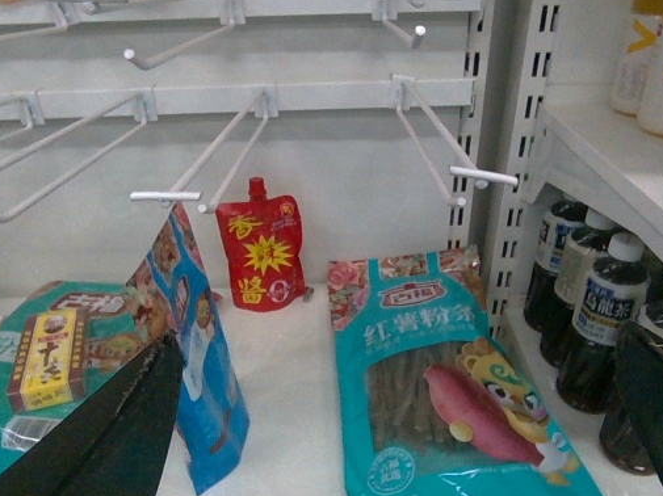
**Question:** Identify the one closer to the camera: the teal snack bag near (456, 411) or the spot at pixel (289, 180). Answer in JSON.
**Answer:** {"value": "teal snack bag near (456, 411)"}

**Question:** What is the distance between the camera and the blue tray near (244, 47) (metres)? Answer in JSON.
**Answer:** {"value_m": null}

